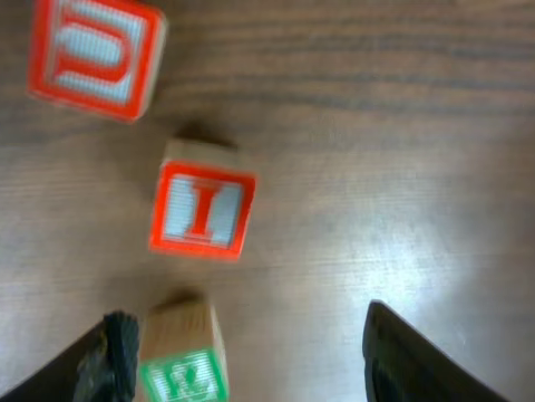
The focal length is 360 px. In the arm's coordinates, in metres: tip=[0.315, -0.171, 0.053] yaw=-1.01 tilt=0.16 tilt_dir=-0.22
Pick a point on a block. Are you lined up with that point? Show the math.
Block: at (206, 180)
Spot straight below the gripper: (224, 266)
Gap right in the picture ≈ -0.005 m
Gap up in the picture ≈ 0.033 m
Picture right, in the arm's axes = (cos(yaw), sin(yaw)) = (cos(-1.01), sin(-1.01)) = (0.532, -0.847)
Picture up, in the arm's axes = (-sin(yaw), cos(yaw)) = (0.847, 0.532)
Move = gap right × picture right + gap up × picture up = -0.005 × (0.532, -0.847) + 0.033 × (0.847, 0.532) = (0.025, 0.022) m
Target = tip + move = (0.315, -0.171) + (0.025, 0.022) = (0.340, -0.149) m
Length of the move = √(0.025² + 0.022²) = 0.033 m
Lined up (within 0.02 m)? 0.033 ≥ 0.02, so no
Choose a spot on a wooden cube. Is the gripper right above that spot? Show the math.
Wooden cube: at (182, 355)
Spot straight below the gripper: (224, 266)
Gap right in the picture ≈ -0.015 m
Gap up in the picture ≈ -0.030 m
Picture right, in the arm's axes = (cos(yaw), sin(yaw)) = (cos(-1.01), sin(-1.01)) = (0.532, -0.847)
Picture up, in the arm's axes = (-sin(yaw), cos(yaw)) = (0.847, 0.532)
Move = gap right × picture right + gap up × picture up = -0.015 × (0.532, -0.847) + (-0.030) × (0.847, 0.532) = (-0.033, -0.003) m
Target = tip + move = (0.315, -0.171) + (-0.033, -0.003) = (0.282, -0.174) m
Length of the move = √((-0.033)² + (-0.003)²) = 0.033 m
Lined up (within 0.02 m)? 0.033 ≥ 0.02, so no
